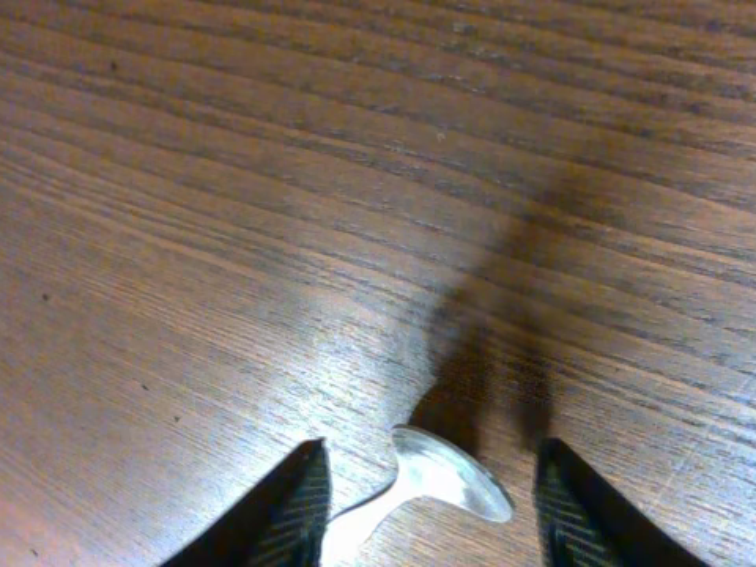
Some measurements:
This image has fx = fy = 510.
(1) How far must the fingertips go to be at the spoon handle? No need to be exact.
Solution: 5cm
